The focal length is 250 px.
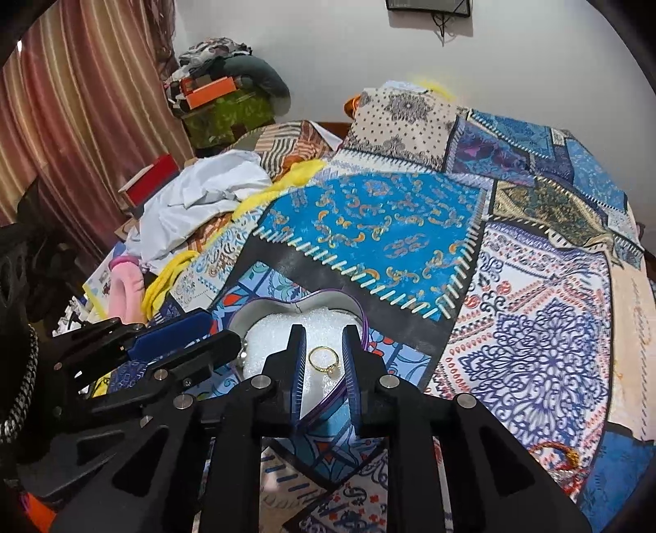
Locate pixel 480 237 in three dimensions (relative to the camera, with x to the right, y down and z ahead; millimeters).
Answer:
(166, -35, 223)

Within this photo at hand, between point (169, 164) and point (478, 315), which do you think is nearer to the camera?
point (478, 315)

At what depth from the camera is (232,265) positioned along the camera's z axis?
0.274 meters

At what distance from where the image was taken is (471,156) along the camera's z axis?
42.9cm

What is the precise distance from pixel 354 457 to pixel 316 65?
1642 mm

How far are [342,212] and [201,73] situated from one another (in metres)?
1.452

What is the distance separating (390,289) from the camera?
212 mm

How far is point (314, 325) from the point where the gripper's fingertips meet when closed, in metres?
0.048

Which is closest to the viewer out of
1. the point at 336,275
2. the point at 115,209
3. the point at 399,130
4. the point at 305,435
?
the point at 305,435

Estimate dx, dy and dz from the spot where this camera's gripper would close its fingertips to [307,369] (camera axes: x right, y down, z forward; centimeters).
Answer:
(-0.9, 2.8, 2.8)

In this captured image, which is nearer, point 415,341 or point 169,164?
point 415,341

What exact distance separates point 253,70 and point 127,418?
1.595 meters

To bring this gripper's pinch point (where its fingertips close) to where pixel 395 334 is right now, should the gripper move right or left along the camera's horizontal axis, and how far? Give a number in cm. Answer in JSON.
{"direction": "right", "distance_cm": 5.7}

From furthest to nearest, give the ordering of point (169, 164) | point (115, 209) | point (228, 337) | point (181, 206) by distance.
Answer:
1. point (115, 209)
2. point (169, 164)
3. point (181, 206)
4. point (228, 337)

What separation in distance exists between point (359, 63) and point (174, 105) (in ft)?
3.715

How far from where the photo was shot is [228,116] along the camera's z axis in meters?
1.172

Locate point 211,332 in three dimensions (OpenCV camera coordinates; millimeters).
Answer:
(-102, 58, 220)

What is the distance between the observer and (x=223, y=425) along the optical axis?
57 mm

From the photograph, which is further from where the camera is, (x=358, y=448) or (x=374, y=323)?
(x=374, y=323)

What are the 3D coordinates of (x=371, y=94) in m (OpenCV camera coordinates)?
(0.119, -0.407, 0.470)

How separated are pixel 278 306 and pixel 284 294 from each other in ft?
0.110

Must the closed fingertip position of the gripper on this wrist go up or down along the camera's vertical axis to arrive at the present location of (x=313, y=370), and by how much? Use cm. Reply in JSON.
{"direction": "down", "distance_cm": 2.8}

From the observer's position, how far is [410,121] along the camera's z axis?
0.431m

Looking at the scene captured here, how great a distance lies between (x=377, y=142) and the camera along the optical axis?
46.4 centimetres

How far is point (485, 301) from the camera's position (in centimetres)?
18.4

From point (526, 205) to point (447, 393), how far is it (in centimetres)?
29.9

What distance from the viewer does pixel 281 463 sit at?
0.426 feet
